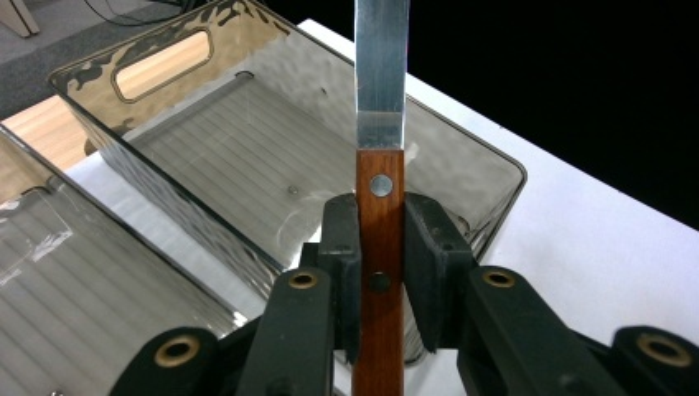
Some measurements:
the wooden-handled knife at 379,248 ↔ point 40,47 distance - 159cm.
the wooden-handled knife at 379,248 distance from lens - 9cm.
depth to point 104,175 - 27cm.
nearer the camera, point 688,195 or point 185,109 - Point 185,109.
